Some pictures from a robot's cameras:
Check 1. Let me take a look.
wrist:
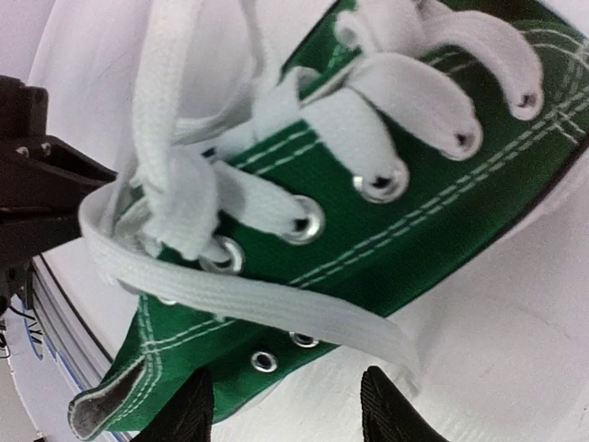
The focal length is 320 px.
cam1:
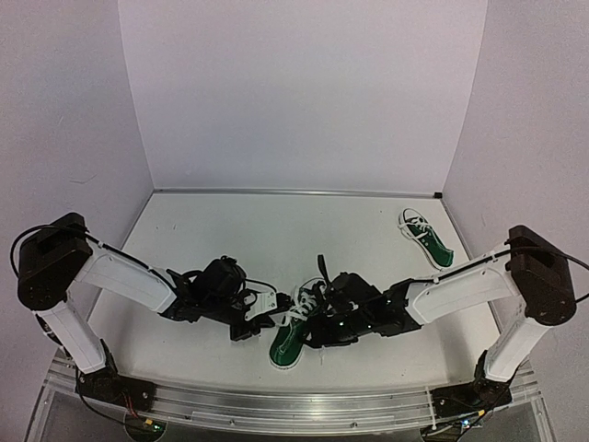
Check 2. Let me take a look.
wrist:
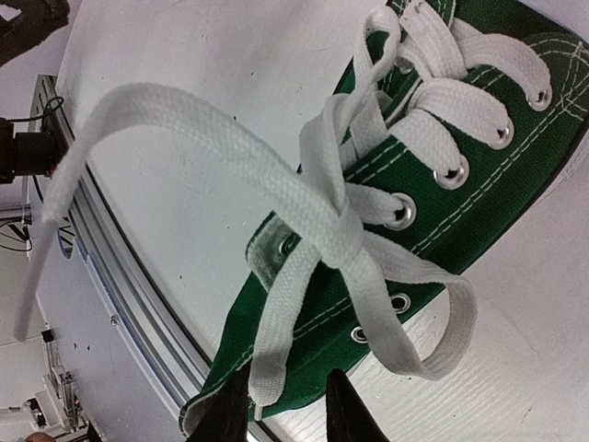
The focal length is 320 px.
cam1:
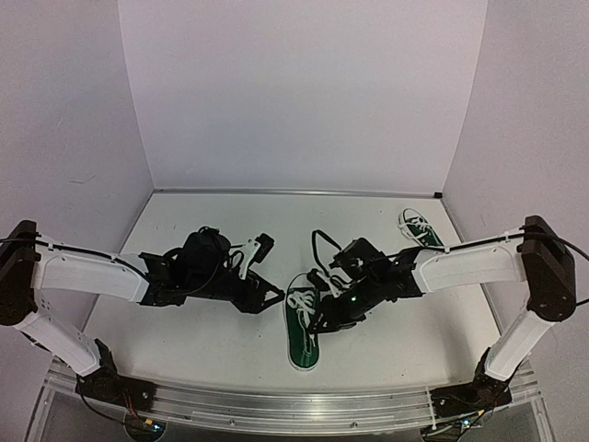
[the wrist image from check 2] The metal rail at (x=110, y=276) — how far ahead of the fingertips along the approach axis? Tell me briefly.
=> 16.6 centimeters.
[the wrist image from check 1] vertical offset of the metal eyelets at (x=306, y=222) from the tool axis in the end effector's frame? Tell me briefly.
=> Moving 6.2 centimeters up aligns it.
